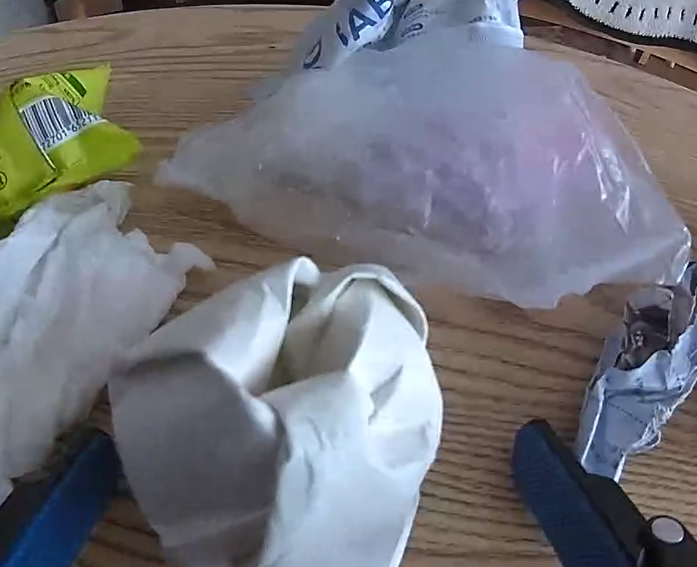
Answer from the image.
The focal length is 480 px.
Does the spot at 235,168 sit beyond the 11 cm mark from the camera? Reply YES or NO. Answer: YES
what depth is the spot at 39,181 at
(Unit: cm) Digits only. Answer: 12.6
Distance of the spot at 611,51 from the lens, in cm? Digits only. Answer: 128.7
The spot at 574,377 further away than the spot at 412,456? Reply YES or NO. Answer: YES
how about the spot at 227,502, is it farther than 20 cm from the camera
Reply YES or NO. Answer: NO
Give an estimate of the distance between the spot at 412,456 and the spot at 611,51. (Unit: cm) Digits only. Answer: 168.9
